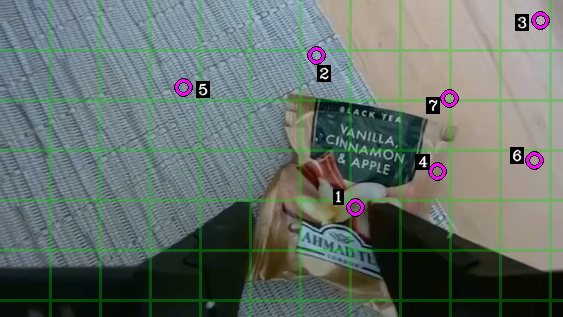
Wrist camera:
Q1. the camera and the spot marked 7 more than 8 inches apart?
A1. no

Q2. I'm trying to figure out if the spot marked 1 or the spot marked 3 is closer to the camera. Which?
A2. spot marked 1

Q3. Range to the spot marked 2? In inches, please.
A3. 4.4

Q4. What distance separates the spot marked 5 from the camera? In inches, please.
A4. 4.1

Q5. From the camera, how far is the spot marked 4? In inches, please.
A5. 4.0

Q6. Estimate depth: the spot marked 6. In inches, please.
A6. 4.7

